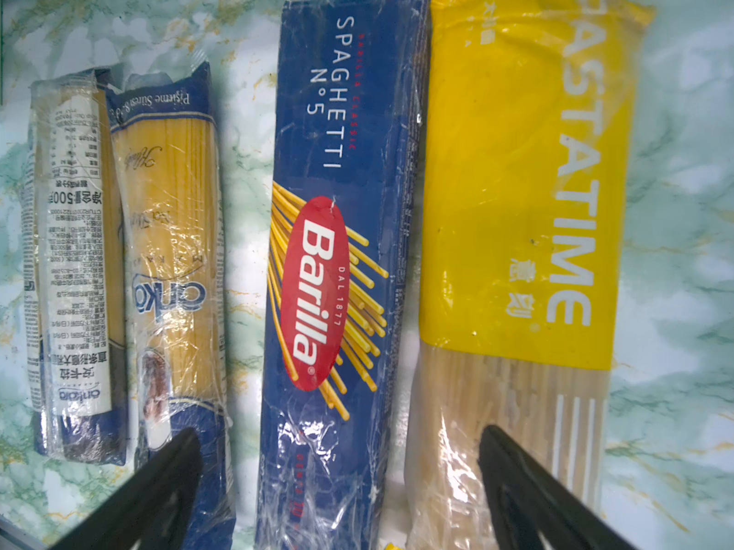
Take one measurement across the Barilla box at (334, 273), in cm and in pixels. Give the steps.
Physical size ≈ 6.6 cm
Edges: (268, 270), (404, 277)
Apparent size = sqrt((404 - 268)^2 + (277 - 270)^2) = 136 px
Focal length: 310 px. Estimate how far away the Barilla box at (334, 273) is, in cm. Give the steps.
Depth = focal length * physical size / apparent size = 310 * 6.6 / 136 = 15.0 cm
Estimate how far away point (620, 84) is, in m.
0.120
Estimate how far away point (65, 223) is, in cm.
21.5
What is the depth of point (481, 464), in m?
0.090
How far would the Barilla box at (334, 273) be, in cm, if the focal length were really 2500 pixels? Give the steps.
Depth = focal length * physical size / apparent size = 2500 * 6.6 / 136 = 121.3 cm
